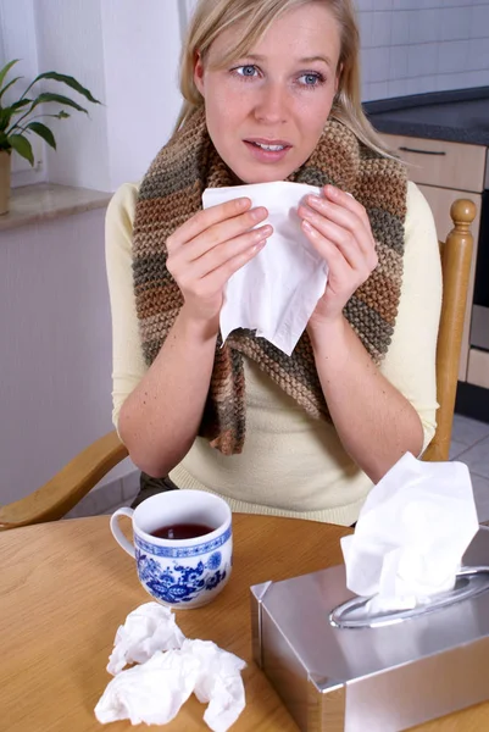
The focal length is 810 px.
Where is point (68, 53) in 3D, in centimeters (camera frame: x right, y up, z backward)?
(-39, 69, -177)

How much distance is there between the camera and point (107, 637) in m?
0.70

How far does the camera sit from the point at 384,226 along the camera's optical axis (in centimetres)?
102

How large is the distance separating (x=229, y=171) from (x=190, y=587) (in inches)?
23.3

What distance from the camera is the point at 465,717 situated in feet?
1.99

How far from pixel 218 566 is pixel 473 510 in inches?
9.2

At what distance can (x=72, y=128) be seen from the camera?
6.04 feet

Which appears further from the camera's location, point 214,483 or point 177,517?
point 214,483

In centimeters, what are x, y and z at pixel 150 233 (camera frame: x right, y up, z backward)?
(-13, 18, -109)

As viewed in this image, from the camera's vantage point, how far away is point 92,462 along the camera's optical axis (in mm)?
1093

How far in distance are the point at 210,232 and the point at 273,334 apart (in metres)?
0.16

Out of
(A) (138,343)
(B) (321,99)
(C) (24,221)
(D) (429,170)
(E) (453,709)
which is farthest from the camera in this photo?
(D) (429,170)

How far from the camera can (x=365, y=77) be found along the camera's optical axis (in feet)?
8.63

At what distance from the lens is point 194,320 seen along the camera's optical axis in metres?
0.94

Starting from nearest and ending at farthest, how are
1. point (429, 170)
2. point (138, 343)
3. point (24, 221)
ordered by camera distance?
point (138, 343) → point (24, 221) → point (429, 170)

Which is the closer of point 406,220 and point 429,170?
point 406,220

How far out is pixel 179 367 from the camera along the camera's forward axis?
990 millimetres

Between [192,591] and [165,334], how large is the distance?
0.43 metres

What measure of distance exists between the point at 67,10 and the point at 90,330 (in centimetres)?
70

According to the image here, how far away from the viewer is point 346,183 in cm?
104

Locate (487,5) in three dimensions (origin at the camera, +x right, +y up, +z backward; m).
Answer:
(0.86, 1.28, -2.87)

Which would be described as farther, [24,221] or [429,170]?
[429,170]

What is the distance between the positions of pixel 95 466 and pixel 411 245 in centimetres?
51
